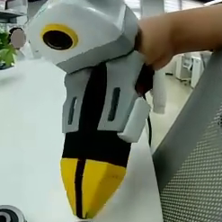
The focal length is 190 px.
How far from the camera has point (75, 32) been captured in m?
0.124

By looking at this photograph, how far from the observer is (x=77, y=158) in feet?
0.463

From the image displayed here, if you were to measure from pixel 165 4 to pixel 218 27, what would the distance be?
20.151 feet

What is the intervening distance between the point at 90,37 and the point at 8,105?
15.19 inches

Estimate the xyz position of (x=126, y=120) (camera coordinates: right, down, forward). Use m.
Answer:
(0.010, 0.006, 0.127)

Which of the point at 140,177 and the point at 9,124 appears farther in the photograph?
the point at 9,124

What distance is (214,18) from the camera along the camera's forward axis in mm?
188

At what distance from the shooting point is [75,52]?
5.60 inches

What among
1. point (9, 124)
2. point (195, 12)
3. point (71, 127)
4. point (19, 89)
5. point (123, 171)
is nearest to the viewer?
point (123, 171)

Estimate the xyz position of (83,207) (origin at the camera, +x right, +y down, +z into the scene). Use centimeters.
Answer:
(-2.0, 6.9, 12.4)

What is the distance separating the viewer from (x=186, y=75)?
190.22 inches

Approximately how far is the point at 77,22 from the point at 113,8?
0.100ft

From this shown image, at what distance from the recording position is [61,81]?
672mm

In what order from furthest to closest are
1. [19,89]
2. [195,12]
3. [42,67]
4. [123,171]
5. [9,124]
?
1. [42,67]
2. [19,89]
3. [9,124]
4. [195,12]
5. [123,171]

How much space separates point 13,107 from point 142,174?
349 mm

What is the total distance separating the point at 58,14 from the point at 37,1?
6323 millimetres

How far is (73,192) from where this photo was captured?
0.132 metres

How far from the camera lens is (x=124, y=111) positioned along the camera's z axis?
0.129 m

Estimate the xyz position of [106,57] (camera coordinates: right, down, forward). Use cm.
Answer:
(-0.3, -4.2, 14.7)

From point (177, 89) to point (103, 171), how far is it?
4.429 m

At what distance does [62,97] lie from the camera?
0.477 m

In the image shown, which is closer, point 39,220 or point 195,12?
point 39,220

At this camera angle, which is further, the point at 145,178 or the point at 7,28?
the point at 7,28
